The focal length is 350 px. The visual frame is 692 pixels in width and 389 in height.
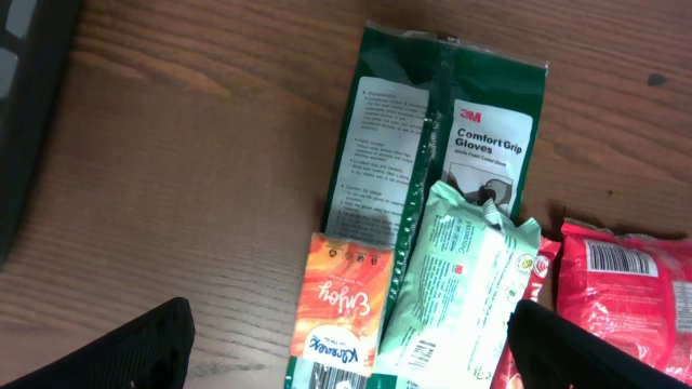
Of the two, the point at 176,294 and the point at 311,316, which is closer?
the point at 311,316

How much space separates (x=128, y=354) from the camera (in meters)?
0.072

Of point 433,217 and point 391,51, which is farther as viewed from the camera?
point 391,51

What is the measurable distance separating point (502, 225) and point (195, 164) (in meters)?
0.208

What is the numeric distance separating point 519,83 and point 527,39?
0.038m

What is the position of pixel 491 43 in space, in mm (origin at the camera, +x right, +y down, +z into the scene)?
(107, -114, 261)

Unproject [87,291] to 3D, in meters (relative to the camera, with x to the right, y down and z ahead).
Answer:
(-0.178, 0.065, 0.236)

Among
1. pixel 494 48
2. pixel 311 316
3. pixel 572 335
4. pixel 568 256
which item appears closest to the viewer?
pixel 572 335

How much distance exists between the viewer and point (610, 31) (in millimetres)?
267

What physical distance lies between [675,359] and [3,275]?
43.7 centimetres

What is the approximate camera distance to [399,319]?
0.214 metres

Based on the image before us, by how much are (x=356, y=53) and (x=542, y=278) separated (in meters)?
0.203

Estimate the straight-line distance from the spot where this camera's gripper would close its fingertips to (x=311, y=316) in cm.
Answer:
11.7

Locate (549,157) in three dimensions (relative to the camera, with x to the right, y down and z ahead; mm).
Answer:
(148, -28, 257)

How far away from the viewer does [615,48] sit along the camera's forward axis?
26.6 centimetres

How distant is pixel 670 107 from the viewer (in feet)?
0.868

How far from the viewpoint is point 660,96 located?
265 mm

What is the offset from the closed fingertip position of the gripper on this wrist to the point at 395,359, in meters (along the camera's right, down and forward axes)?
(0.029, 0.067, 0.118)

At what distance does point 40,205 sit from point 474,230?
288mm

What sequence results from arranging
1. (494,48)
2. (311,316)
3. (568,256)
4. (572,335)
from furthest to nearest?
1. (494,48)
2. (568,256)
3. (311,316)
4. (572,335)

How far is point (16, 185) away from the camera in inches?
8.77

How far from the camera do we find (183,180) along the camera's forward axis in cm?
24.3

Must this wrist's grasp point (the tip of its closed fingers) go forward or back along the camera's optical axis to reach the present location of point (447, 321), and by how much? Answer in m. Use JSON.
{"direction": "forward", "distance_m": 0.115}

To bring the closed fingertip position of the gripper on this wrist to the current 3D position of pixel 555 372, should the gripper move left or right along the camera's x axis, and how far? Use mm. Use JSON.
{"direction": "right", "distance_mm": 47}

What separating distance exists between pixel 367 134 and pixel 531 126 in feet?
0.392

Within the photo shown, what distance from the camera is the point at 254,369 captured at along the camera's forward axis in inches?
9.37

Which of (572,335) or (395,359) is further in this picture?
(395,359)
